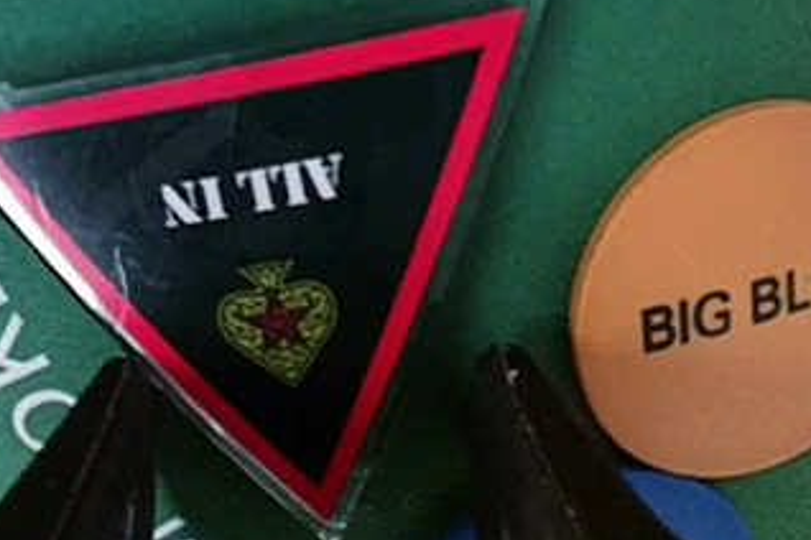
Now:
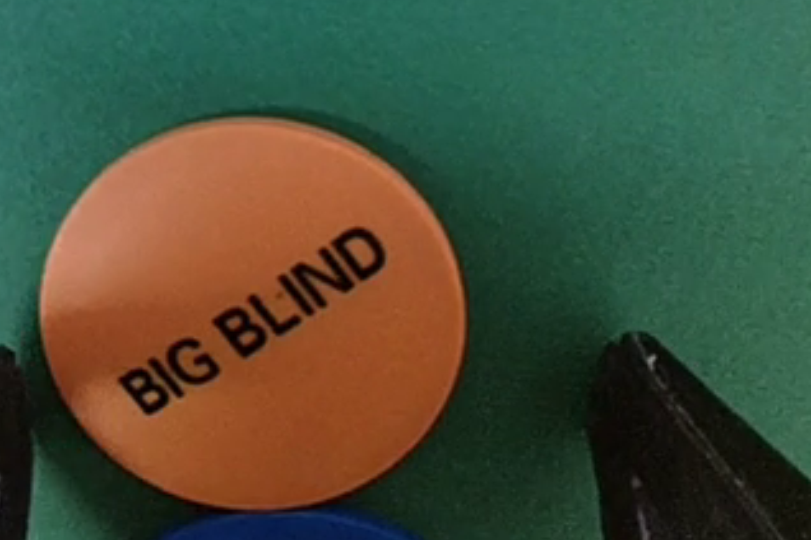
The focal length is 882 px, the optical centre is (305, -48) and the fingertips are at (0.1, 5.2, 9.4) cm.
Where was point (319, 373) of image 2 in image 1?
[797, 358]
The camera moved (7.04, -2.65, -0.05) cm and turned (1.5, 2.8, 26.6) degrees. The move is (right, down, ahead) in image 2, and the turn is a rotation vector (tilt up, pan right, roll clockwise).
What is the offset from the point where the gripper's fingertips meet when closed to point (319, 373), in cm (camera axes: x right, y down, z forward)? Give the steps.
In image 1: (797, 358)
Lens distortion: too large to triangulate
Depth ≈ 9.1 cm
Right of the camera ≈ 0.2 cm
Down from the camera ≈ 4.7 cm
Offset = (right, down, depth) - fingertips = (0.2, 4.7, 9.1) - (0.1, 5.2, 9.4) = (0.1, -0.5, -0.3) cm
Would closing now pinch that exact spot? yes
